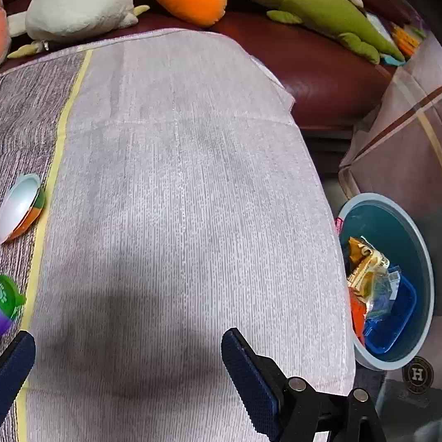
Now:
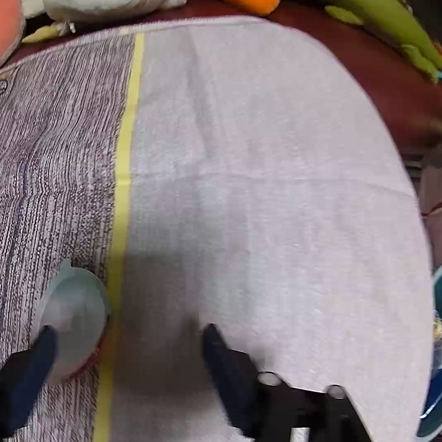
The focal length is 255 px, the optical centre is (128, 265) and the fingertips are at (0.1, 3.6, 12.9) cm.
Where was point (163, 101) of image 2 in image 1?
[93, 91]
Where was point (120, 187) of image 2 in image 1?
[59, 140]
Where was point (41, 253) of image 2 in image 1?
[10, 181]
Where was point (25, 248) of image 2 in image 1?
out of view
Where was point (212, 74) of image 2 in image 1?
[129, 71]
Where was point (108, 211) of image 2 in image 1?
[51, 154]
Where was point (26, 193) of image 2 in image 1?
[3, 152]
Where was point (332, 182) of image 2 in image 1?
[198, 119]
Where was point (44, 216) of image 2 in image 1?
[13, 162]
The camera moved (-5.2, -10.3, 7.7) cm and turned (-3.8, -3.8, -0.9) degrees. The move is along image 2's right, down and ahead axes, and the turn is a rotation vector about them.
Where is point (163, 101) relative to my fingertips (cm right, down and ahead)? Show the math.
In image 1: (93, 91)
Lens distortion: too large to triangulate
Depth by eye ~ 17.6 cm
Right of the camera ~ 2.8 cm
Down from the camera ~ -13.4 cm
From the fingertips = (right, down, depth) - fingertips = (2.8, -13.4, 17.6) - (0.1, 3.6, 12.9) = (2.7, -17.0, 4.7) cm
Between the fingers? no
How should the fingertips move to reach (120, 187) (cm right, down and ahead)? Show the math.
In image 1: (59, 140)
Lens distortion: too large to triangulate
Depth by eye ~ 16.9 cm
Right of the camera = (x - centre x) * depth / focal length = (120 - 128) * 16.9 / 255 = -0.5 cm
Down from the camera = (y - centre y) * depth / focal length = (187 - 265) * 16.9 / 255 = -5.2 cm
From the fingertips = (right, down, depth) - fingertips = (-0.5, -5.2, 16.9) - (0.1, 3.6, 12.9) = (-0.6, -8.8, 4.0) cm
Between the fingers? no
